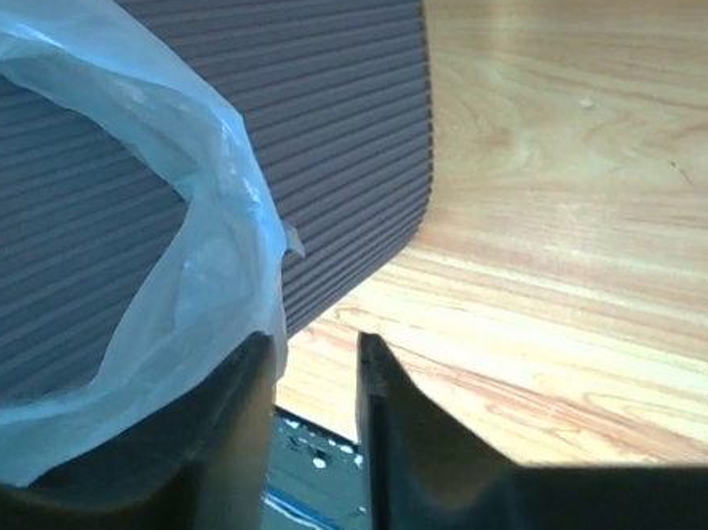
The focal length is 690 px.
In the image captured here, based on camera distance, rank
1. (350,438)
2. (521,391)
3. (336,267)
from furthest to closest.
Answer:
(350,438)
(521,391)
(336,267)

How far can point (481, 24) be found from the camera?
23.8cm

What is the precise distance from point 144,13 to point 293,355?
0.767 ft

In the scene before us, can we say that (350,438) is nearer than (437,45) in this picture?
No

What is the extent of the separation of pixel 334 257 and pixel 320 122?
4.3cm

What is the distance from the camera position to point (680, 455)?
0.251 m

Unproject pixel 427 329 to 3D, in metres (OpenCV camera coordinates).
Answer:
(0.032, 0.028, 0.303)

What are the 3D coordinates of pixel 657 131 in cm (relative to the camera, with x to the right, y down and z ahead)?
(9.5, -4.2, 21.6)

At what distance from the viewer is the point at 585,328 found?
0.256 meters

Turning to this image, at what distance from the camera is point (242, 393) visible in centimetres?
11.5

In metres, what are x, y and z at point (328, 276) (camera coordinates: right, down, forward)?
(-0.008, 0.004, 0.220)

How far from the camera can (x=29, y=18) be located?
0.128 metres

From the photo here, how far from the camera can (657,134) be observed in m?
0.216

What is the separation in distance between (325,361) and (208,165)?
20.2cm

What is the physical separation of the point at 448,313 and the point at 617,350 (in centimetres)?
7.1

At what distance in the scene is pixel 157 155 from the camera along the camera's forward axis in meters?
0.159

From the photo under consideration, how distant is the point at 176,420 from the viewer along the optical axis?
0.312 ft

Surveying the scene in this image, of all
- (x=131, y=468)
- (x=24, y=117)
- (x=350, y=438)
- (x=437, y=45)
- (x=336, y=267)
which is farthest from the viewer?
(x=350, y=438)

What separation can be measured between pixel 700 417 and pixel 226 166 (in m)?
0.186

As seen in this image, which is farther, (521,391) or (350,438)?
(350,438)

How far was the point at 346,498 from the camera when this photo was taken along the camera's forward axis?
1.260ft

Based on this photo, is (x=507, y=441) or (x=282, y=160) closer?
(x=282, y=160)

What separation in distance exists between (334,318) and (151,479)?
26.6 centimetres
